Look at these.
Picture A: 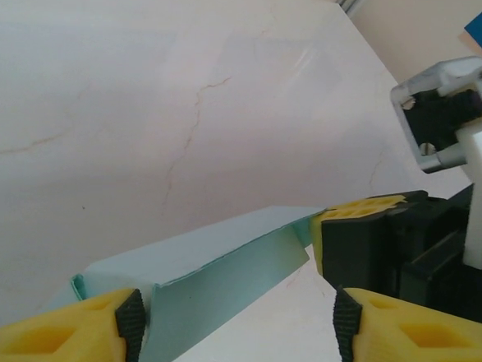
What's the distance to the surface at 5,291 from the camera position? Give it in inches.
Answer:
8.4 inches, roughly.
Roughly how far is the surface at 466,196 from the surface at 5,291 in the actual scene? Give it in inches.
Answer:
It comes to 11.3 inches.
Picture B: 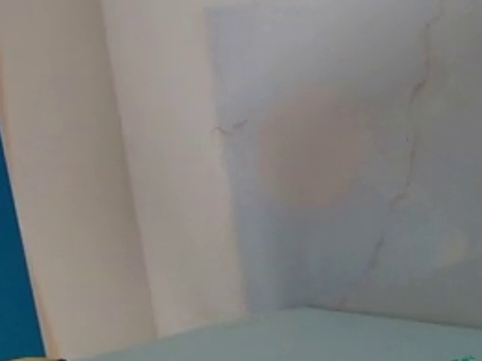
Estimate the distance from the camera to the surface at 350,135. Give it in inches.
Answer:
Depth: 8.6 inches.
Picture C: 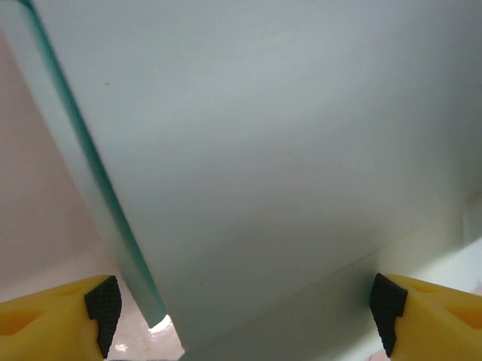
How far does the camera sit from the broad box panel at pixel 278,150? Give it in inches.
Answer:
I'd estimate 3.4 inches.
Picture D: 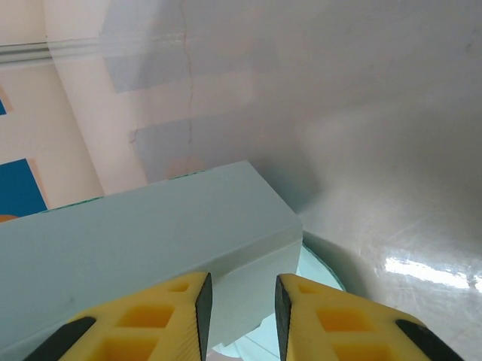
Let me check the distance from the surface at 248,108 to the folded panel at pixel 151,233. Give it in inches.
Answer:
~3.0 inches
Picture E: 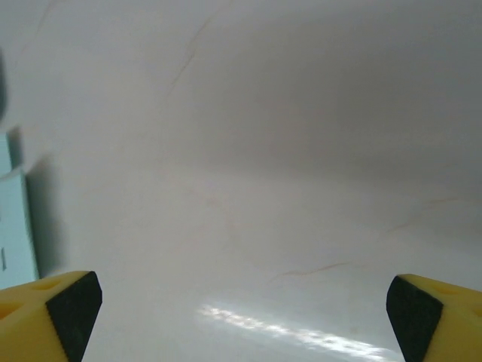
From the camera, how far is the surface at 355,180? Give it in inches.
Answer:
About 6.0 inches.
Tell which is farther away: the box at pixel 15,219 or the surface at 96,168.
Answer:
Probably the box at pixel 15,219.
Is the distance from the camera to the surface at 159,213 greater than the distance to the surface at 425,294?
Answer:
Yes.
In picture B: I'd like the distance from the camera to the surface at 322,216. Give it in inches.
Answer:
Maybe 10.1 inches.
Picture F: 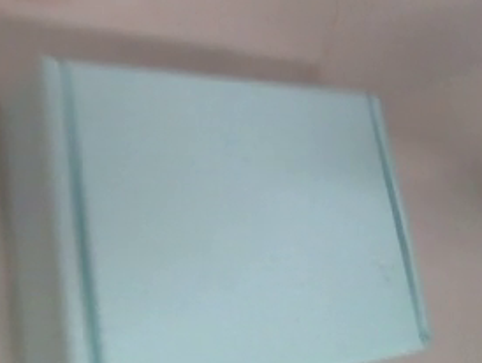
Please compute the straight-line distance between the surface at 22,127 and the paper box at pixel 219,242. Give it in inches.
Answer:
Best guess: 2.9 inches.
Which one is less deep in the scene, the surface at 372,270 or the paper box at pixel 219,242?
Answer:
Going with the paper box at pixel 219,242.
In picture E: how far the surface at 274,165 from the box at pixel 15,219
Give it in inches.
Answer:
I'd say 9.7 inches.
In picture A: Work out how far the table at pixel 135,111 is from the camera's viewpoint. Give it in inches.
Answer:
About 13.3 inches from the camera.
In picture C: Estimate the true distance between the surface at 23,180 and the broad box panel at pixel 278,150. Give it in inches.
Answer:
4.0 inches or so.
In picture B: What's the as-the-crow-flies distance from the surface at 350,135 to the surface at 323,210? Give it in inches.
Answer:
Approximately 1.7 inches.
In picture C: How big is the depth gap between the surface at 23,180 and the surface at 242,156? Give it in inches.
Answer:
By about 1.3 inches.
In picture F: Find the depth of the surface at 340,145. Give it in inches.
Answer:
I'd say 10.8 inches.
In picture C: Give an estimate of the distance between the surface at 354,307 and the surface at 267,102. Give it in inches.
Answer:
Straight line: 2.8 inches.
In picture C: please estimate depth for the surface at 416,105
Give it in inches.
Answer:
I'd estimate 3.8 inches.
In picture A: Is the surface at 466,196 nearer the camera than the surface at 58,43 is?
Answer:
Yes.
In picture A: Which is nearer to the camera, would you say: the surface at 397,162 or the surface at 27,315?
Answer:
The surface at 27,315 is nearer the lens.
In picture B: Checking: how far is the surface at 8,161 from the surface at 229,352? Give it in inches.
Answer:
Just about 25.5 inches.
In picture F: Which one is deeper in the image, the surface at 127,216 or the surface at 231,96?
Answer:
The surface at 231,96 sits farther back.
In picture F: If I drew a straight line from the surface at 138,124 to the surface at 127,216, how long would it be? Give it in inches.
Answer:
It's about 1.2 inches.
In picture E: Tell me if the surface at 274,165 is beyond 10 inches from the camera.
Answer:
No.
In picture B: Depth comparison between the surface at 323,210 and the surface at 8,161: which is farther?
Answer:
It's the surface at 8,161.
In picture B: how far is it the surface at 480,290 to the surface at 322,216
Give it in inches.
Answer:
It's about 3.7 inches.
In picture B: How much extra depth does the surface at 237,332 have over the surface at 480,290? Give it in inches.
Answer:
Around 3.7 inches deeper.
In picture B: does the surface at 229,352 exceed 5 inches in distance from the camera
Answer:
Yes.
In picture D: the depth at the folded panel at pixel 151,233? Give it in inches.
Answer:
Roughly 4.2 inches from the viewpoint.
